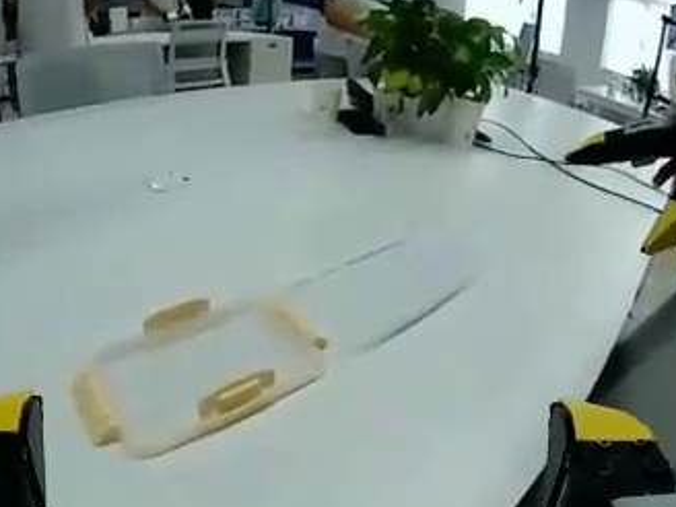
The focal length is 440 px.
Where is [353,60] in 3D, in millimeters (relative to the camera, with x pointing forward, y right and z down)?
(1613, 71, -760)

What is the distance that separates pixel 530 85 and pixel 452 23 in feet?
5.875

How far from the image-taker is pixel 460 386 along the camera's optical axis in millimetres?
350

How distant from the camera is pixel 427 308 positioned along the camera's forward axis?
0.436 metres

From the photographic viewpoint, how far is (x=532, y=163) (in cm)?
89.1

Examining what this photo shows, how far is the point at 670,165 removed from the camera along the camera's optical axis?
31.6 centimetres

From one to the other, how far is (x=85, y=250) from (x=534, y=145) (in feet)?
3.411

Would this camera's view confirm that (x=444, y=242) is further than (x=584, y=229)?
No

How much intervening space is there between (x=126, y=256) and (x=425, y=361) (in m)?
0.330

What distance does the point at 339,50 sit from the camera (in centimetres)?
170.2

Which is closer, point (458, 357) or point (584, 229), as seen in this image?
point (458, 357)

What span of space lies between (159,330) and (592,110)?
11.344ft

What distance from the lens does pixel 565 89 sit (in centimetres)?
302.8

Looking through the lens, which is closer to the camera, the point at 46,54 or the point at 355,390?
the point at 355,390

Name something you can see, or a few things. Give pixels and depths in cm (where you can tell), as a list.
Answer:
- white table (58, 250): 43.1 cm
- potted plant (437, 60): 83.2 cm
- clear plastic container (200, 374)

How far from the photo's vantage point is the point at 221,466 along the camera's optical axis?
0.262 m

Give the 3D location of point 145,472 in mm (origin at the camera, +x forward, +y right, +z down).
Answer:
(244, -123, 151)

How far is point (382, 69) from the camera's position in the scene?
0.916m
